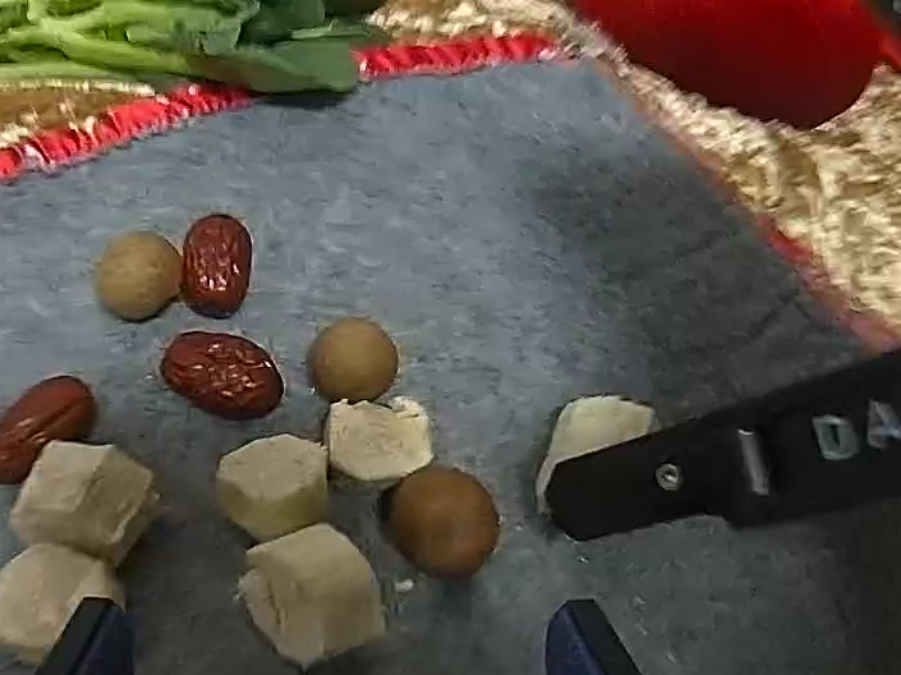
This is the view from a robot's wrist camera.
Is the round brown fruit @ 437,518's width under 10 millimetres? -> No
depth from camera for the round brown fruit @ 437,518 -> The z-distance from the camera to the round brown fruit @ 437,518 is 7 inches.
